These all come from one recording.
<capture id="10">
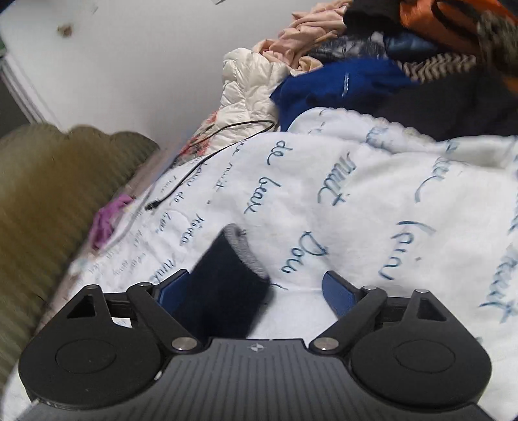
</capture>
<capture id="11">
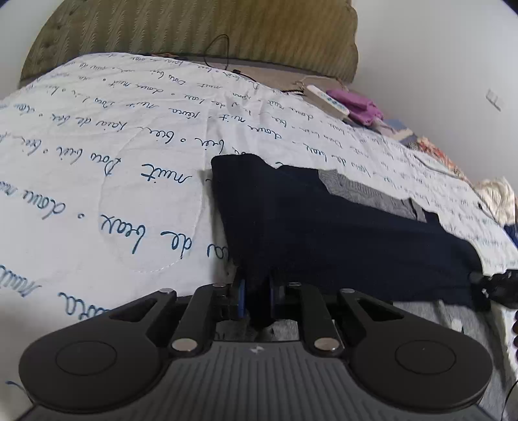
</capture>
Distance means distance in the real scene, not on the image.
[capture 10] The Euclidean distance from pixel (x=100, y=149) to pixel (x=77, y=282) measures 48.0 in.
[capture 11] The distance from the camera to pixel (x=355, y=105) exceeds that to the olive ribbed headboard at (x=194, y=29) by 6.9 in.
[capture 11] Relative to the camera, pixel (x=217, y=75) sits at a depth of 15.6 in.
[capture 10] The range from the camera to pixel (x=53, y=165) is 36.6 in.
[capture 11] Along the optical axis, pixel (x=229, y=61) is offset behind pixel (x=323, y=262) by 24.1 in.
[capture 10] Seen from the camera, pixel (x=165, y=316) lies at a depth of 2.7 in.
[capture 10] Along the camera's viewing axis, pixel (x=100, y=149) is 49.4 in out.
